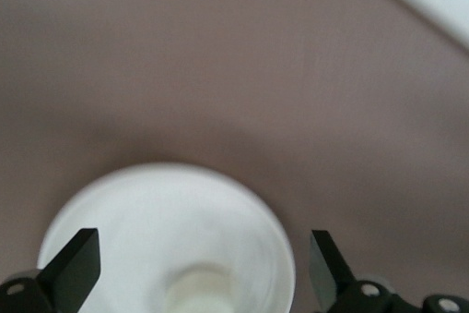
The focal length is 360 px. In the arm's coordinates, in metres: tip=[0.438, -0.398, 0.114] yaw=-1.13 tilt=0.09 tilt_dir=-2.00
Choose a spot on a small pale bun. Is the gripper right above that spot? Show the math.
Small pale bun: pixel (197, 302)
Where the gripper would land: (204, 175)
Offset right in the image ~ -0.008 m
Offset up in the image ~ -0.102 m
Image right, in the arm's axes = (cos(yaw), sin(yaw)) = (cos(-1.13), sin(-1.13)) = (0.427, -0.904)
Image up, in the arm's axes = (-sin(yaw), cos(yaw)) = (0.904, 0.427)
Move = offset right * image right + offset up * image up = -0.008 * (0.427, -0.904) + (-0.102) * (0.904, 0.427) = (-0.096, -0.036) m
New position = tip + move = (0.438, -0.398) + (-0.096, -0.036) = (0.342, -0.434) m
Distance to move = sqrt((-0.096)**2 + (-0.036)**2) = 0.103 m
Lined up (within 0.02 m)? 0.103 >= 0.02, so no
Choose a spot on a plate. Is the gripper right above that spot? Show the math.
Plate: pixel (140, 212)
Where the gripper would land: (204, 175)
Offset right in the image ~ -0.049 m
Offset up in the image ~ -0.028 m
Image right, in the arm's axes = (cos(yaw), sin(yaw)) = (cos(-1.13), sin(-1.13)) = (0.427, -0.904)
Image up, in the arm's axes = (-sin(yaw), cos(yaw)) = (0.904, 0.427)
Move = offset right * image right + offset up * image up = -0.049 * (0.427, -0.904) + (-0.028) * (0.904, 0.427) = (-0.046, 0.032) m
New position = tip + move = (0.438, -0.398) + (-0.046, 0.032) = (0.392, -0.366) m
Distance to move = sqrt((-0.046)**2 + 0.032**2) = 0.056 m
Lined up (within 0.02 m)? 0.056 >= 0.02, so no
